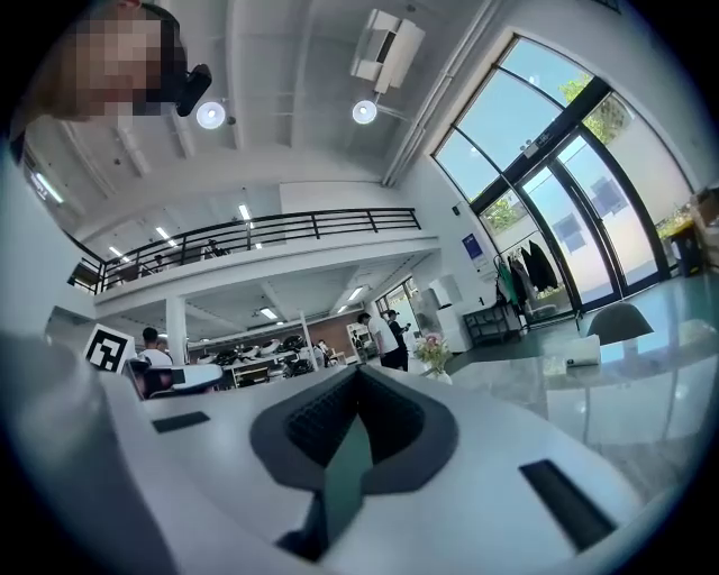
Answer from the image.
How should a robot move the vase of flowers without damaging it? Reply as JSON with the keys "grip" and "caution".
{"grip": "hold the vase gently around its body", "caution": "keep it upright and avoid crushing the petals"}

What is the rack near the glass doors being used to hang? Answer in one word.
Clothes

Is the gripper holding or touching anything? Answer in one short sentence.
The gripper isn't holding anything between its jaws.

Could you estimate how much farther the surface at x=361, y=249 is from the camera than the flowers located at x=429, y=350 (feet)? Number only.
8.2

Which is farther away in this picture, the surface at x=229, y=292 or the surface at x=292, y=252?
surface at x=229, y=292

